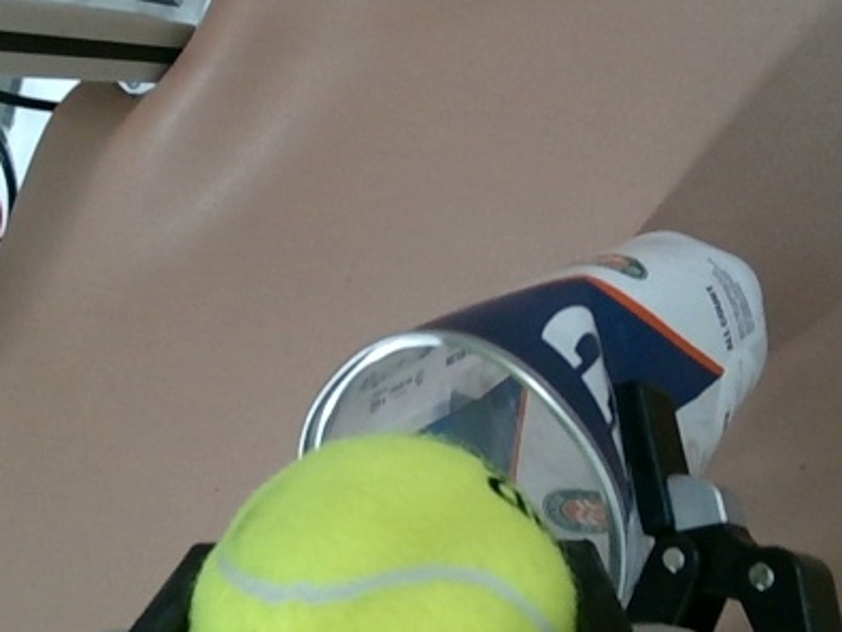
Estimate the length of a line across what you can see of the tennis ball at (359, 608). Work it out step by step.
Actual span: about 5.6 cm
Edges: (192, 608), (575, 608)
Apparent span = 575 - 192 = 383 px
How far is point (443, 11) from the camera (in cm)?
36.5
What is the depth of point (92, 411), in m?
0.50
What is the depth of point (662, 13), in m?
0.33
